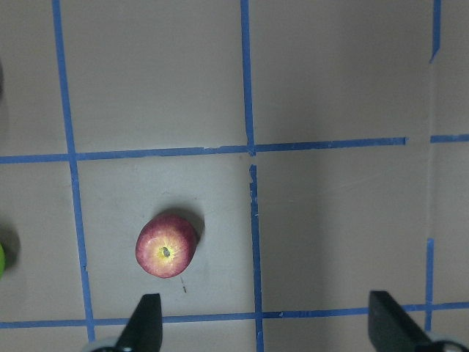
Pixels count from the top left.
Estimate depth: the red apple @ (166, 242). The depth is 407 mm.
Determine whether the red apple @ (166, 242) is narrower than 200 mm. yes
